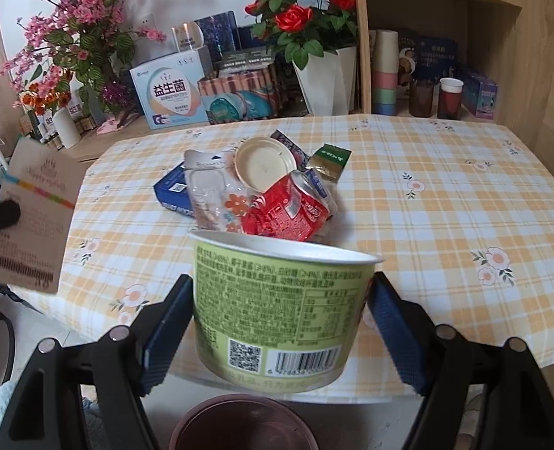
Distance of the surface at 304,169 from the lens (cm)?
44.3 centimetres
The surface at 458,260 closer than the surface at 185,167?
yes
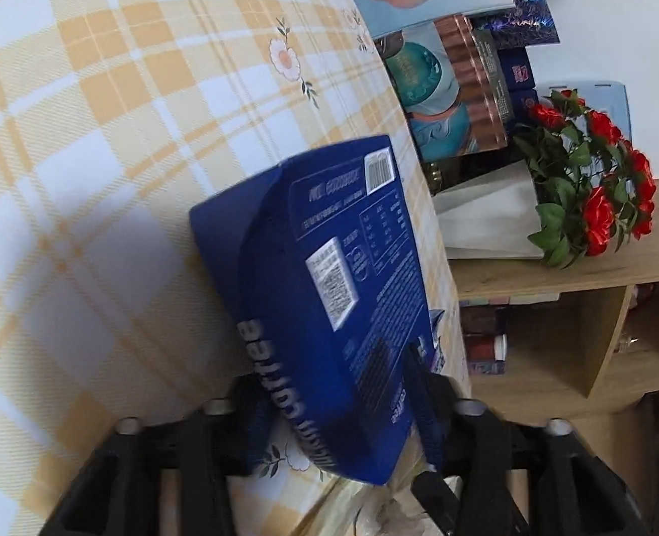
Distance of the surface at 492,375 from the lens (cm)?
76.8 centimetres
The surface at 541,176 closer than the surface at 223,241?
no
